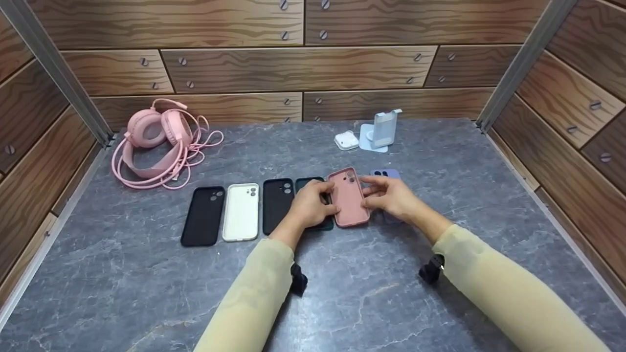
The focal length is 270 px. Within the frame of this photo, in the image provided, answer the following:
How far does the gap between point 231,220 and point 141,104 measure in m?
0.45

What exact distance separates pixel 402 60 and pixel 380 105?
0.14 metres

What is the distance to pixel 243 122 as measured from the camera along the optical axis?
32.80 inches

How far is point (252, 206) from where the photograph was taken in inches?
24.26

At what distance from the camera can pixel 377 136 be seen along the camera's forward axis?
73.1 cm

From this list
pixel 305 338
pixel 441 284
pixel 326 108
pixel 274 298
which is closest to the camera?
pixel 274 298

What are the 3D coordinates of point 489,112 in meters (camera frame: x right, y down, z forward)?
(0.592, -0.183, 0.843)

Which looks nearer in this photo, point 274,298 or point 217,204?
point 274,298

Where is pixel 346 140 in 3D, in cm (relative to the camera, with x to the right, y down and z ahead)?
(12.5, -8.4, 75.6)

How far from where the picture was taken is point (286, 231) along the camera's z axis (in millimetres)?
478

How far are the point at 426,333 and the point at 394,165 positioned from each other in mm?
393

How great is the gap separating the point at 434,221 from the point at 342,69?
458mm

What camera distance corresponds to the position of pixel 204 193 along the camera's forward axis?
2.097ft

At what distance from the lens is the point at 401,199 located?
20.56 inches

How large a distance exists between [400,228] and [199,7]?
665mm

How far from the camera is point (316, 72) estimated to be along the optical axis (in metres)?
0.72

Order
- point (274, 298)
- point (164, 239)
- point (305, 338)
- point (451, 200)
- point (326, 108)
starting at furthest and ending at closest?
point (326, 108)
point (451, 200)
point (164, 239)
point (305, 338)
point (274, 298)

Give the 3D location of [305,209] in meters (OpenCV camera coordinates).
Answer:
(0.006, 0.077, 0.523)

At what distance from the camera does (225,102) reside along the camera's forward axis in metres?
0.77

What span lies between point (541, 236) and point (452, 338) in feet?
1.10

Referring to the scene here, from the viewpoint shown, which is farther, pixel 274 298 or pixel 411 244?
pixel 411 244

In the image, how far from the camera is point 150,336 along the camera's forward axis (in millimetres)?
447

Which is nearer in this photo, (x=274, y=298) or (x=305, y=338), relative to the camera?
(x=274, y=298)
